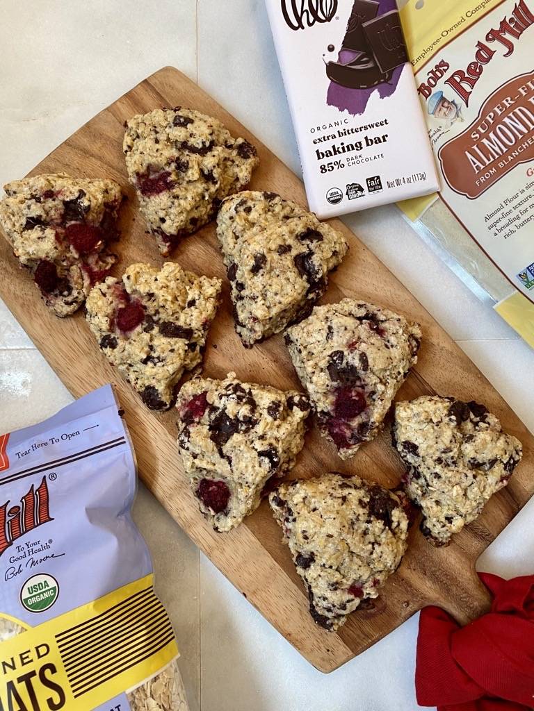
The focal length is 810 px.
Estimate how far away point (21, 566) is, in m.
0.457
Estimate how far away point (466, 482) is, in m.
0.480
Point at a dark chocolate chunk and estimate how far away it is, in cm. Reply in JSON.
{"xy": [382, 505], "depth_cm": 47.9}
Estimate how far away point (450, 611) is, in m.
0.500
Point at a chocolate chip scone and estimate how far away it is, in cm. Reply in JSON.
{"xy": [236, 442], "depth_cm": 47.5}
